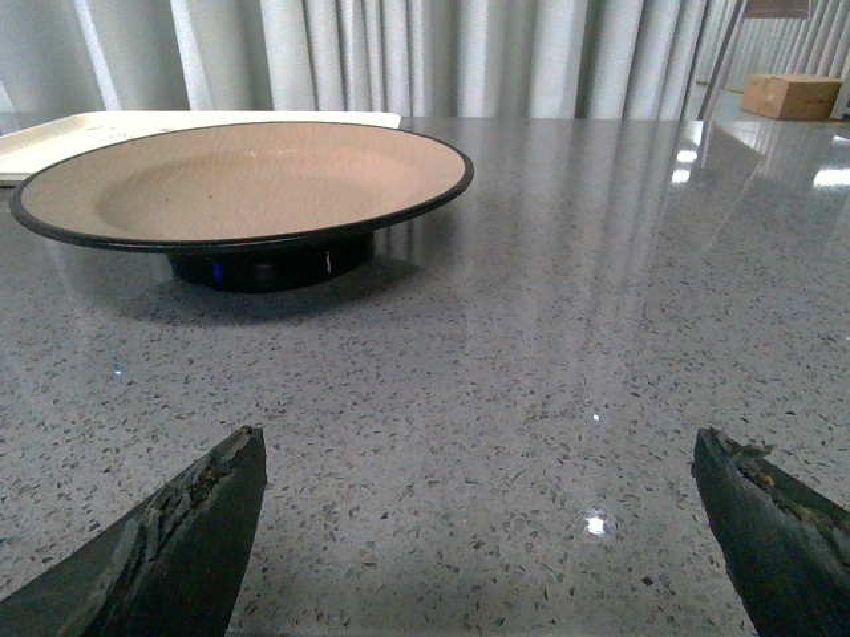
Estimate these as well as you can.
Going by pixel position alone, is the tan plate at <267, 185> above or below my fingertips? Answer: above
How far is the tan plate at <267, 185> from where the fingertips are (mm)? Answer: 279 millimetres
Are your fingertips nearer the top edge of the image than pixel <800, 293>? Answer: no
